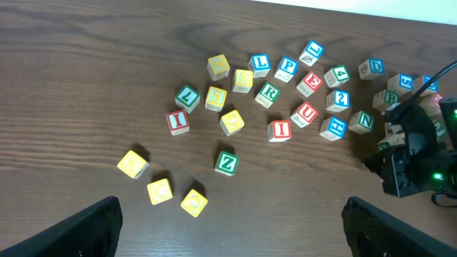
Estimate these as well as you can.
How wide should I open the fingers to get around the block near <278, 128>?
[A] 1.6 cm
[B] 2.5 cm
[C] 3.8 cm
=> C
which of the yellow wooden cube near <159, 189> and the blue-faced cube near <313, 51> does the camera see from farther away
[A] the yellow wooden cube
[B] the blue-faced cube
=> B
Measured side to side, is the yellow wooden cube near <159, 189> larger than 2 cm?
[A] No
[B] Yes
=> B
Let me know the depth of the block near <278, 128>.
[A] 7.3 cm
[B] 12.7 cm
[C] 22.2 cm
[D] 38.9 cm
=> D
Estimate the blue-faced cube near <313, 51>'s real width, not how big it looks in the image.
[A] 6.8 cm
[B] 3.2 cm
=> B
